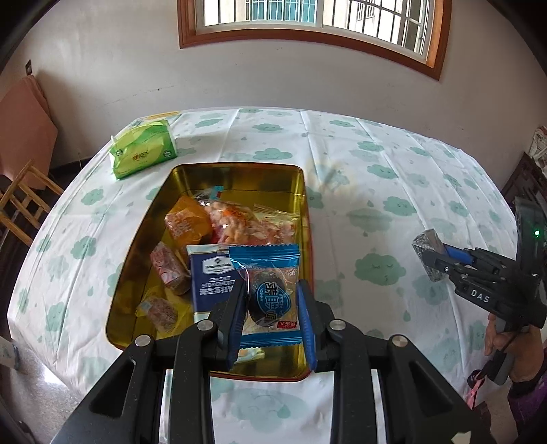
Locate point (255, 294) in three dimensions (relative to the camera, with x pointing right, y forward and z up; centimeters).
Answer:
(-0.9, 11.2, -3.4)

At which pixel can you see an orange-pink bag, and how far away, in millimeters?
[246,228], 197 millimeters

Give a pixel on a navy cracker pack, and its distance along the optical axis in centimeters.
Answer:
(212,277), 18.5 centimeters

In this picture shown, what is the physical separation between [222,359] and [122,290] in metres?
0.159

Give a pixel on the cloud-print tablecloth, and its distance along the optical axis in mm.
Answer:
(376, 177), 340 mm

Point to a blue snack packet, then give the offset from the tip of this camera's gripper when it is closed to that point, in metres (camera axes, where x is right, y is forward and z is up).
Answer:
(267, 290), offset (-0.003, -0.020, 0.003)

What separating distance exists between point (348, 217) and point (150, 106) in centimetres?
144.9

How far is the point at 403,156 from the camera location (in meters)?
0.404

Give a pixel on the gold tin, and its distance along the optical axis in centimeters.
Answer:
(239,174), 27.2 centimeters

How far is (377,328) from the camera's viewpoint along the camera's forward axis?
0.608 ft

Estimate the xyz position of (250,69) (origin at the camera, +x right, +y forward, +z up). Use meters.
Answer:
(-0.121, 0.900, 0.899)

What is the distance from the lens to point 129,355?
5.1cm

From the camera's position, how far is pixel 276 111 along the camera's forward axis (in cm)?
51.2

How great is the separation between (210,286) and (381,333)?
18.0 cm

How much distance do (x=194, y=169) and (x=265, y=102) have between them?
3.414 feet

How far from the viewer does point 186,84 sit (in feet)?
3.143

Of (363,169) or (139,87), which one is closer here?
(363,169)

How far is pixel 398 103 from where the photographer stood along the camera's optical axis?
93.4 cm

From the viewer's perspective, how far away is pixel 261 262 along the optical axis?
0.397ft

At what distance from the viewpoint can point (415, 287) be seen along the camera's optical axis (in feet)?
0.696

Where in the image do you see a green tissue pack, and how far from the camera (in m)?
(144, 153), 0.316 m

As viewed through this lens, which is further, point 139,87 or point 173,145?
point 139,87
